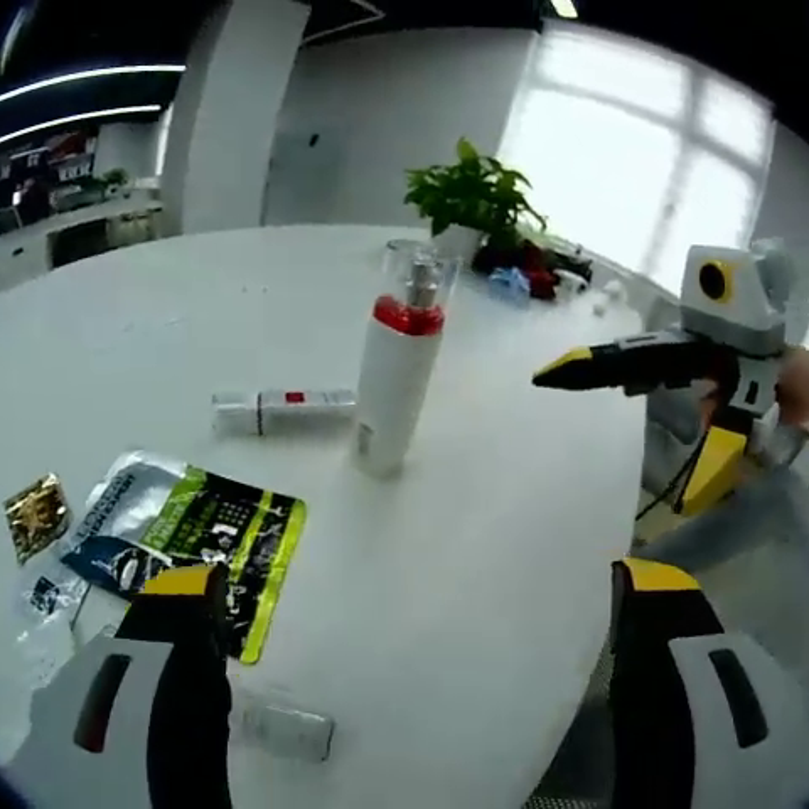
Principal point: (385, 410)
[request] Taking the camera as the origin, where is the small white bottle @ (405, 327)? Express it as x, y, z in centimeters along x right, y down, z forward.
[reply] [-0.2, -5.0, 20.0]
[request] xyz of the potted plant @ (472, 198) relative to the camera, in centimeters, axes x right, y down, z forward.
[reply] [16.0, -54.3, 76.5]
